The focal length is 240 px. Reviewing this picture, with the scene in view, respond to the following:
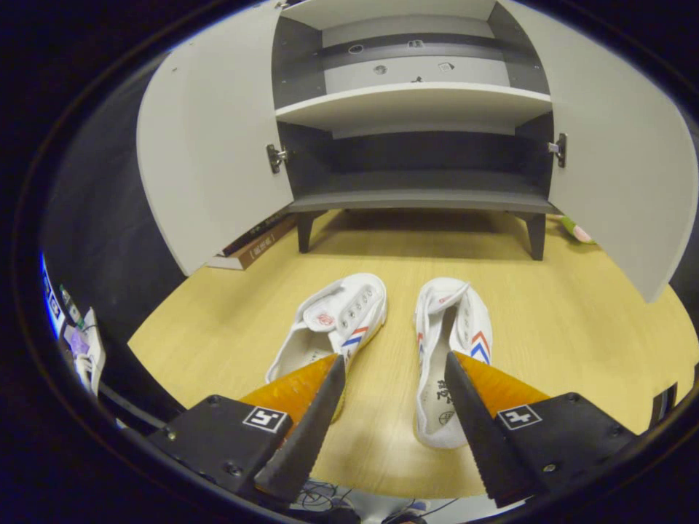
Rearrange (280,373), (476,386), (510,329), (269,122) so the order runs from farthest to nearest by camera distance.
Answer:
(269,122) > (510,329) > (280,373) > (476,386)

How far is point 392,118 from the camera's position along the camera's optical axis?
0.41m

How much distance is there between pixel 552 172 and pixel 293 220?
595mm

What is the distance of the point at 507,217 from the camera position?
47.9cm

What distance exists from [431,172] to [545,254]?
0.31m

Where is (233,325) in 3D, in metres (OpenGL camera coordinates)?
(-0.189, -0.111, -0.329)

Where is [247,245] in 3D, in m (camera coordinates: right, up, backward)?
(-0.228, 0.041, -0.483)

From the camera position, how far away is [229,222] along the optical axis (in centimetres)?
29.8

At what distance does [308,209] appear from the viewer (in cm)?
38.8

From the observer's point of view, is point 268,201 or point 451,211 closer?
point 268,201

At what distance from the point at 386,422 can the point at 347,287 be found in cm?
17.3

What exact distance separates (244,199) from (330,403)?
322mm

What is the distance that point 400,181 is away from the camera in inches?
16.53

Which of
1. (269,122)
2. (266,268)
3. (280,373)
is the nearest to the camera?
(280,373)

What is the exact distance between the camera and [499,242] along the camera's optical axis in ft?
1.30

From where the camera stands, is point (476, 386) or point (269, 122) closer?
point (476, 386)

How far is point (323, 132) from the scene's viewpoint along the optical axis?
0.50m

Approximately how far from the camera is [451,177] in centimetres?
40.5

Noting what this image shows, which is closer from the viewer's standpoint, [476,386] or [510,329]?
[476,386]

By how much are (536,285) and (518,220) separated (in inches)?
10.57

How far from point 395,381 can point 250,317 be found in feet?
0.80

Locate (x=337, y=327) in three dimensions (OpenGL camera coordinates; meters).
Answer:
(-0.012, -0.067, -0.205)

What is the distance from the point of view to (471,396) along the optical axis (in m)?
0.08
